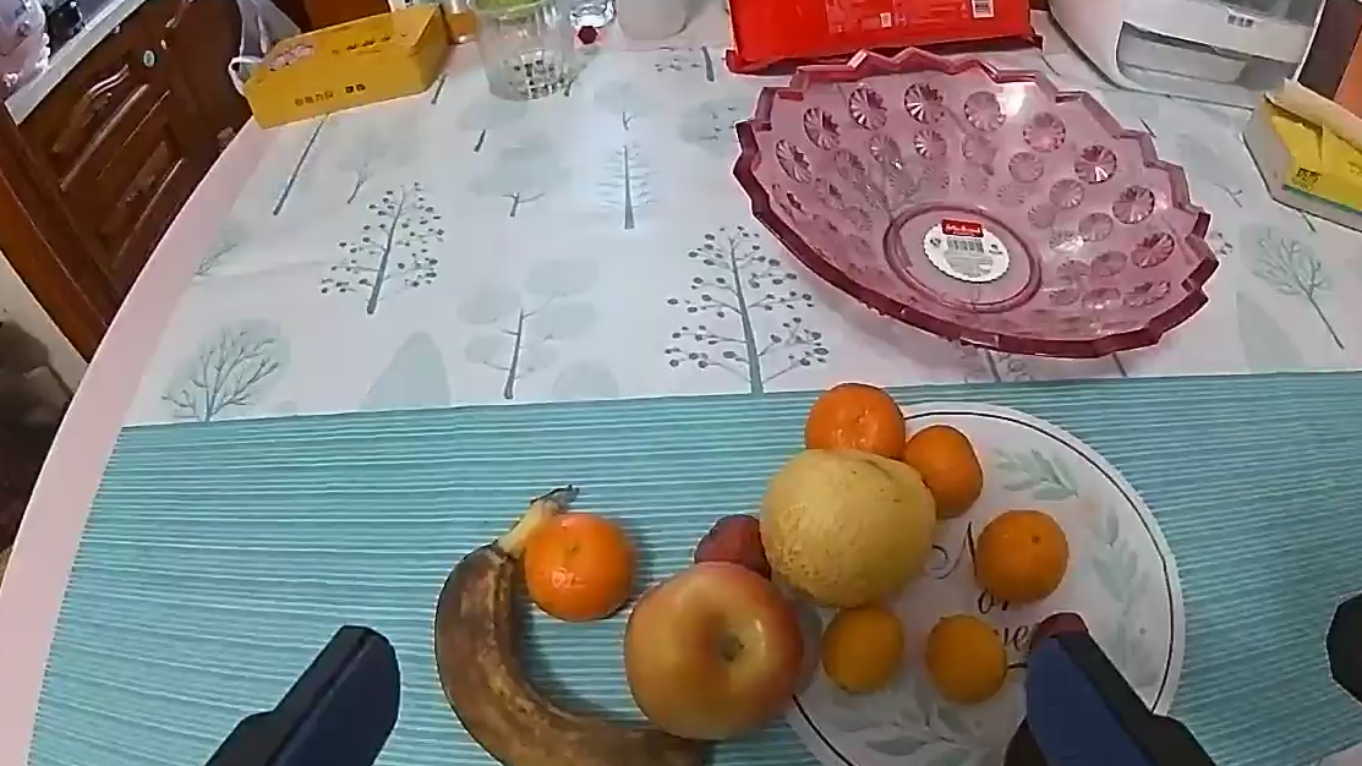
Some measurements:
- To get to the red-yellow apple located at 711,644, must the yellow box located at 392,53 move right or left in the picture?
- right
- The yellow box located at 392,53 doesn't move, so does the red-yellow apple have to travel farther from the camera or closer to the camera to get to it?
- farther
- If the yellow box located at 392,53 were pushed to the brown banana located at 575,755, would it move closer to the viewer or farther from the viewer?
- closer
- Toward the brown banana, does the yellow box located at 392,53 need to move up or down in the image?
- down
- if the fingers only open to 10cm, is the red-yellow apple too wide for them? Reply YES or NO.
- NO
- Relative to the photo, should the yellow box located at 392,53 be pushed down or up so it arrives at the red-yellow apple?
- down
